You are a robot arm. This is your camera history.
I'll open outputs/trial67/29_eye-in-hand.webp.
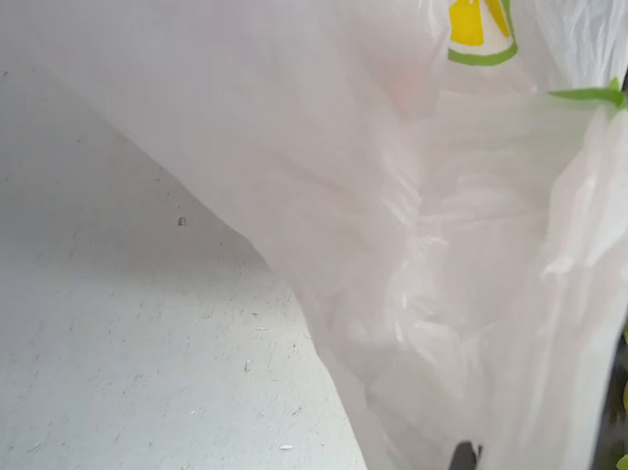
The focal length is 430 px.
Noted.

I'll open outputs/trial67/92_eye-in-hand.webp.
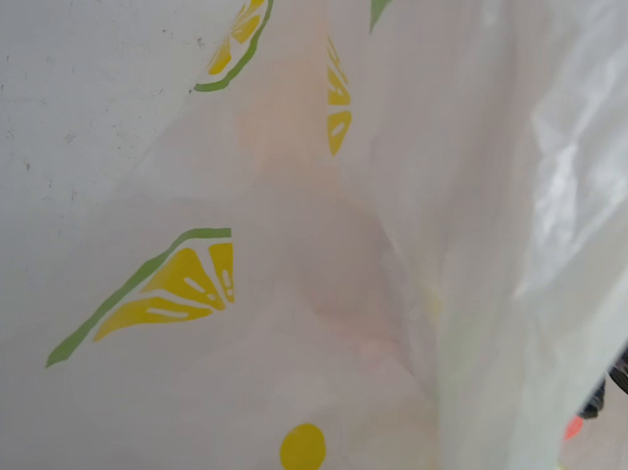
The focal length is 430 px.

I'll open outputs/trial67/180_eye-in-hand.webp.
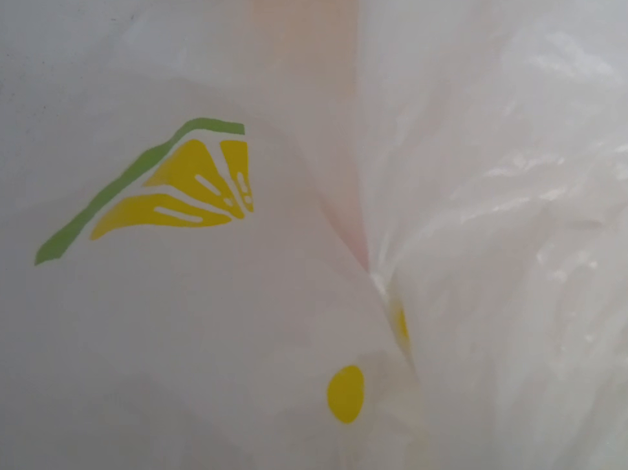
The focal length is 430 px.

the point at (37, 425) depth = 19.6 cm.
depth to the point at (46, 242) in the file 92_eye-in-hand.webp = 24.2 cm.
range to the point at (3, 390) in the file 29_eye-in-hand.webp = 19.0 cm.
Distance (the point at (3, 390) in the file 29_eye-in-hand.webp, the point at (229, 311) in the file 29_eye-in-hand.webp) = 7.4 cm.
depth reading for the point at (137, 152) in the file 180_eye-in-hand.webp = 21.2 cm.
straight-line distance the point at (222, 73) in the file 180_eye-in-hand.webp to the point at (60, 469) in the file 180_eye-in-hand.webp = 15.8 cm.
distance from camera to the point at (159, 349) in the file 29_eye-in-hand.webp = 20.8 cm.
